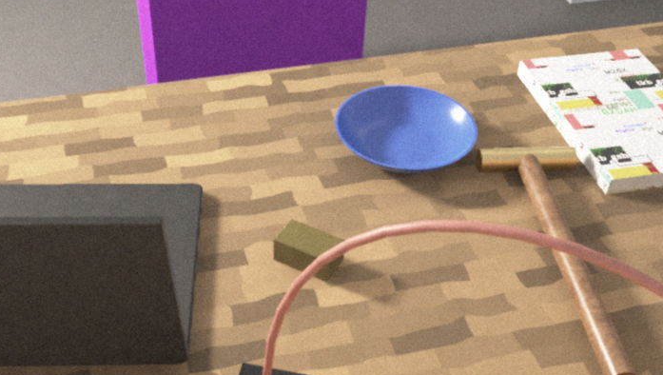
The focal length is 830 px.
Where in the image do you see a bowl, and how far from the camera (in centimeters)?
(405, 128), 101.0 centimeters

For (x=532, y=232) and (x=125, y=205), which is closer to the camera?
(x=532, y=232)

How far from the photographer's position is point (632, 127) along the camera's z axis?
3.293 feet

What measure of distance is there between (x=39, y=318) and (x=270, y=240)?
0.890ft

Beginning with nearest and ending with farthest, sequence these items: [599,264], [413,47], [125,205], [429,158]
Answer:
[599,264], [125,205], [429,158], [413,47]

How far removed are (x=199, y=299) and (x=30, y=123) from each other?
1.181ft

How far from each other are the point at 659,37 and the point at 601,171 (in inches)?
14.76

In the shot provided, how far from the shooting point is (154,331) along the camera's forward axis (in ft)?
2.229

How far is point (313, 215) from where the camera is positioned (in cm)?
89.1

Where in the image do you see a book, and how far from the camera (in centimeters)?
[621,119], 101.5 centimeters

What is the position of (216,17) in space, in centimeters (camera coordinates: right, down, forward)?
(-26.0, -38.3, 187.1)

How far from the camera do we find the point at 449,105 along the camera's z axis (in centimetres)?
101.2

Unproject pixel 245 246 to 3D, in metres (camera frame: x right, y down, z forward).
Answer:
(-0.088, 0.061, 0.849)

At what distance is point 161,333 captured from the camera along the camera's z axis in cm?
68.3

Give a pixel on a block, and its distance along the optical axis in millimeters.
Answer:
(305, 248), 809 millimeters

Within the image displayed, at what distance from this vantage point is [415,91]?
1028mm

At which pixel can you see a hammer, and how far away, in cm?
(568, 265), 82.1 cm

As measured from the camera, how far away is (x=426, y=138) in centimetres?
99.8

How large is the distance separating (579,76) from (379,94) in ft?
0.885

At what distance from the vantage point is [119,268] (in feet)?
1.956
